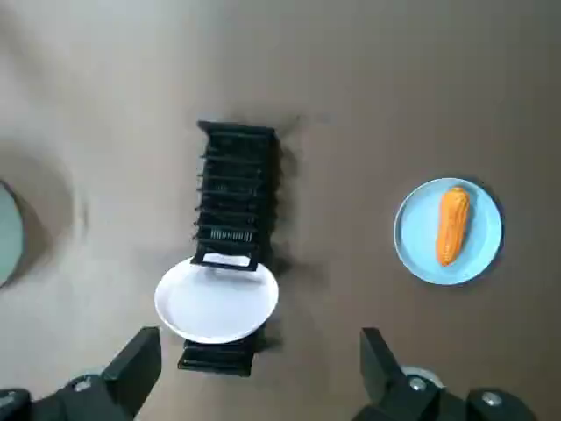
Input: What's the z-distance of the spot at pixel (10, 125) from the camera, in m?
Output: 0.599 m
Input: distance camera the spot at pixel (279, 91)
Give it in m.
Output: 0.588 m
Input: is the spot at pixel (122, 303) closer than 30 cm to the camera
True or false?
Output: false
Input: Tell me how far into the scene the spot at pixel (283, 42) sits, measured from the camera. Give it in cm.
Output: 58.3 cm
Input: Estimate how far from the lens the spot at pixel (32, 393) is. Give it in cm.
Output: 62.9 cm
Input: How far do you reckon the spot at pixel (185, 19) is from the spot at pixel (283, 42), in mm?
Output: 175 mm
